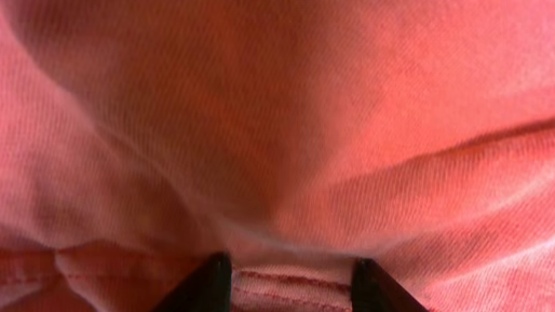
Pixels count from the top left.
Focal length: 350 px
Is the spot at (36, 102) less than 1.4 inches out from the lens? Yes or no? No
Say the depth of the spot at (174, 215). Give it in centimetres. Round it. It's about 9 centimetres away.
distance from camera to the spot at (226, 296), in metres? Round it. 0.09 metres.
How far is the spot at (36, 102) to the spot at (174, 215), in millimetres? Approximately 41 millimetres.
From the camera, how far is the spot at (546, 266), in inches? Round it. Depth: 4 inches.
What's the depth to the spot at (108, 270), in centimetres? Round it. Roughly 10 centimetres.
